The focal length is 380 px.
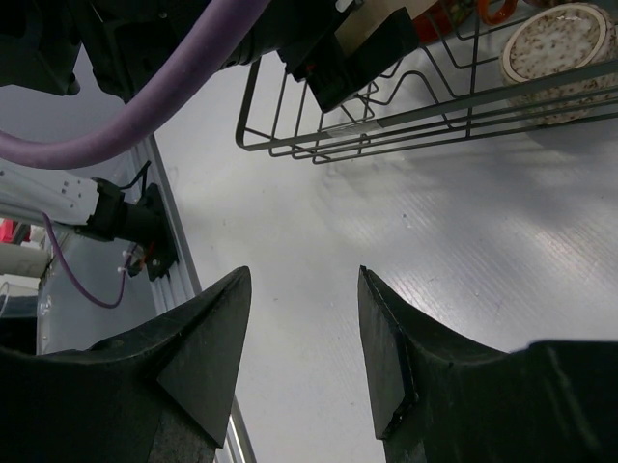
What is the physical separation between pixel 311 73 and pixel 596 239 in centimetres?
22.7

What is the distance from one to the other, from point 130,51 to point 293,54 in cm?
10.9

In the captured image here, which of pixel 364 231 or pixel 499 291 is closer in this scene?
pixel 499 291

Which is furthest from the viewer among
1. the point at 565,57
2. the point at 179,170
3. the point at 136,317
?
the point at 179,170

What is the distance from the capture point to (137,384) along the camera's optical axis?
58 millimetres

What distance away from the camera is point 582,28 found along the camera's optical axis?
0.237 metres

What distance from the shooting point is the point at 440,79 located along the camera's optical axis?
0.371 meters

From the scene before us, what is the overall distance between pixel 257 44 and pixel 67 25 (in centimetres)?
9.1

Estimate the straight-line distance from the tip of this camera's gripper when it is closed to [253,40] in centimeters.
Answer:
13.7

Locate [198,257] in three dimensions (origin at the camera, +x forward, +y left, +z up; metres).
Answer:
(0.570, 0.178, -0.041)

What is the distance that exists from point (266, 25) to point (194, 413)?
0.630 ft

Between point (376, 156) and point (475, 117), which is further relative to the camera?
point (376, 156)

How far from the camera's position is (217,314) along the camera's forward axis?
10.1 centimetres

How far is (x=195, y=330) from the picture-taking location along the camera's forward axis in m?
0.085

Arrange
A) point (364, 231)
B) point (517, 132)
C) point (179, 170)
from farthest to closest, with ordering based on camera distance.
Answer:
point (179, 170)
point (364, 231)
point (517, 132)

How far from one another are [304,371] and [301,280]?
0.096 m

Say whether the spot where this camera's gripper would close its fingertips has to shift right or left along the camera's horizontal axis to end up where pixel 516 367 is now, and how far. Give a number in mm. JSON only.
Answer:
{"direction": "right", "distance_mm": 24}

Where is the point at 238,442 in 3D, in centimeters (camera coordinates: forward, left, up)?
(41.3, 8.6, -23.3)

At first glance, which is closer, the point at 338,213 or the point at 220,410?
the point at 220,410

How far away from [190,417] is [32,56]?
17.2cm

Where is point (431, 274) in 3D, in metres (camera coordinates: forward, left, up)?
(0.326, -0.098, -0.038)

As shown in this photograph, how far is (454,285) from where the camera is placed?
0.310 metres

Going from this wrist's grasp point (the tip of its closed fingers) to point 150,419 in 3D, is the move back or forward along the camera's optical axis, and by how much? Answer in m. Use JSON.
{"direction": "back", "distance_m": 0.085}

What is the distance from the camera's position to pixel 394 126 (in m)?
0.392

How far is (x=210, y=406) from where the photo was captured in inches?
3.73

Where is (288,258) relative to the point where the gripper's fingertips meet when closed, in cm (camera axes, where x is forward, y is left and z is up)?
(29.5, 2.8, -1.5)

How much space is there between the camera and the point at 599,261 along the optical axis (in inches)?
9.91
